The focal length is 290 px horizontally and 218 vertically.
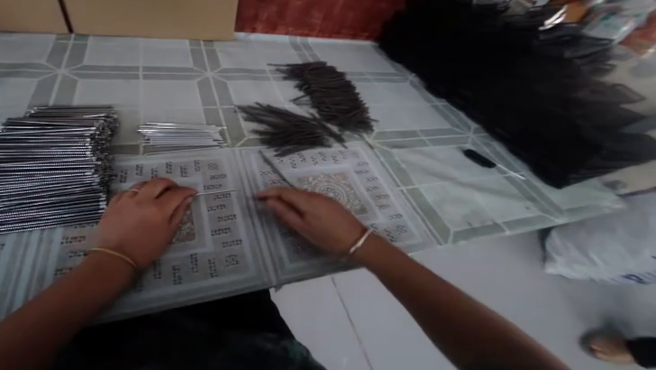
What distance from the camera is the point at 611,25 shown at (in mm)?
3071

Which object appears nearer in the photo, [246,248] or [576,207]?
[246,248]

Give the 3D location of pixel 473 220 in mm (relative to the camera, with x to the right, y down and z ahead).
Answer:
(224, 66, 555)

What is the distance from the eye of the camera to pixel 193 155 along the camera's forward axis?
0.399 m

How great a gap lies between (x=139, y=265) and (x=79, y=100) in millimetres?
361

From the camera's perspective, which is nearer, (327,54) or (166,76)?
(166,76)

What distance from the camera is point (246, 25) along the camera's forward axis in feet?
1.960

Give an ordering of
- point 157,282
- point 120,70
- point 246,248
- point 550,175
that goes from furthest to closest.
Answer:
point 550,175 > point 120,70 > point 246,248 > point 157,282

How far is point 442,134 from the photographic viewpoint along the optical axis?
26.53 inches

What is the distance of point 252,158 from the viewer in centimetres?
43.7

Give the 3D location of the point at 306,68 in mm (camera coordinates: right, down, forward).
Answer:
(-42, -341, 588)

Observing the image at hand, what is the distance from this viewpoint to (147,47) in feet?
1.576

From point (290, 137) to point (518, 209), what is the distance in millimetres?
432

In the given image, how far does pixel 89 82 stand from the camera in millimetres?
384

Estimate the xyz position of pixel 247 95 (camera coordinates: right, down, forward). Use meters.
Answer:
(-0.153, -0.231, 0.513)

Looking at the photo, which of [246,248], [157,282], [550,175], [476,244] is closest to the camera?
[157,282]

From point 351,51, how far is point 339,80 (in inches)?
9.86

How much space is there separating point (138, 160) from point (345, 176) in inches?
12.75

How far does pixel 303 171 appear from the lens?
0.463m

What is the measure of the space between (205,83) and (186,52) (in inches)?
5.24

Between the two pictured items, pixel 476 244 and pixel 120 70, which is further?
pixel 476 244

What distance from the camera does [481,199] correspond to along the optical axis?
596mm

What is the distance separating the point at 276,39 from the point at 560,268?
1860mm
